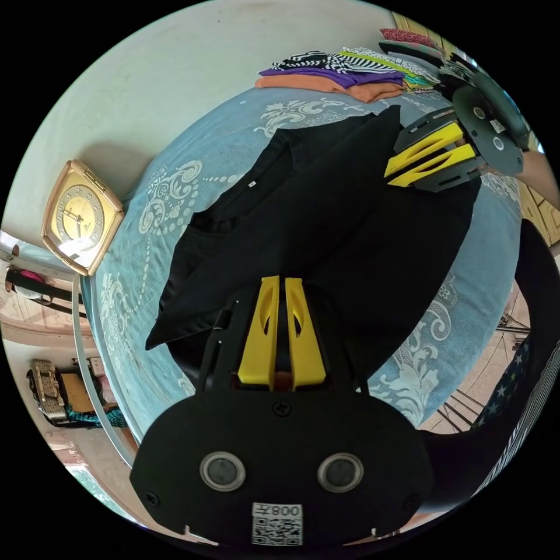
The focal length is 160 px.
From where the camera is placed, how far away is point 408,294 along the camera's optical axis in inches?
7.64

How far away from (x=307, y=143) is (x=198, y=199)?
285 millimetres

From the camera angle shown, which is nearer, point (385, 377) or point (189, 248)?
point (385, 377)

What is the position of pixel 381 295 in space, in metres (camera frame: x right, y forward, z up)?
(0.140, 0.203, -0.015)

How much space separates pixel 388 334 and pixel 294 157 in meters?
0.356

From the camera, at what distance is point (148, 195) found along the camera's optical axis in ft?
1.414

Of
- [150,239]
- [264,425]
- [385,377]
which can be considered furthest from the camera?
[150,239]

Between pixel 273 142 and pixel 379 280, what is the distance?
36.1 cm

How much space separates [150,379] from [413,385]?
22.45 inches

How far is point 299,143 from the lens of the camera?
272 millimetres

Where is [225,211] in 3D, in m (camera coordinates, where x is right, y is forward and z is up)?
(-0.111, 0.297, 0.146)

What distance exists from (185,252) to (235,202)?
0.467 feet

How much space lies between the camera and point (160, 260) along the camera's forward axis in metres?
0.347

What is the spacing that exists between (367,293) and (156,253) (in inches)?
19.12

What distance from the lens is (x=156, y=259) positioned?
1.154ft

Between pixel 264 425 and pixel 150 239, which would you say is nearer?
pixel 264 425

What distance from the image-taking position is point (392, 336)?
19.1 cm

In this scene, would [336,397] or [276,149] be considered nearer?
[336,397]

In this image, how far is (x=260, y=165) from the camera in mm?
293

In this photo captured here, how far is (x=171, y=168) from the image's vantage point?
1.358ft

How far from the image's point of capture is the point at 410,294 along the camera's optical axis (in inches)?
7.61

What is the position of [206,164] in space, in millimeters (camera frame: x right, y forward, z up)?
(-213, 364, 342)

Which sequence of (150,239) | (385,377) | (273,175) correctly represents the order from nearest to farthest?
1. (385,377)
2. (273,175)
3. (150,239)
